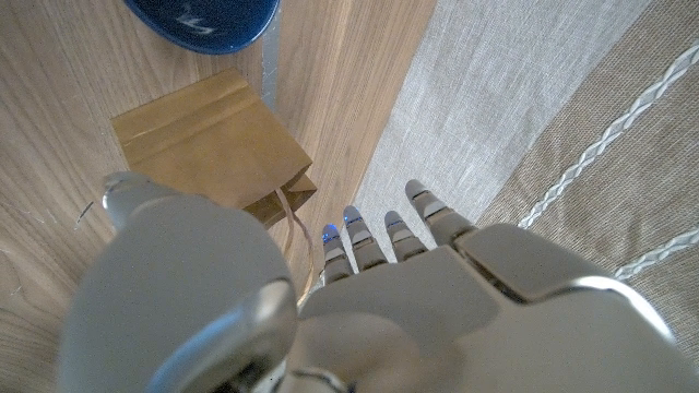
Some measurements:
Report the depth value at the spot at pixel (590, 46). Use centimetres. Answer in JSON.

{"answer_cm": 26.1}

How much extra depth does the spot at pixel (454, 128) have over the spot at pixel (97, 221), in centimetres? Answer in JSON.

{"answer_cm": 13.7}

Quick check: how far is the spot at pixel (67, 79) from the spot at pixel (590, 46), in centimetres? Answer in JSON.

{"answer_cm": 48.4}

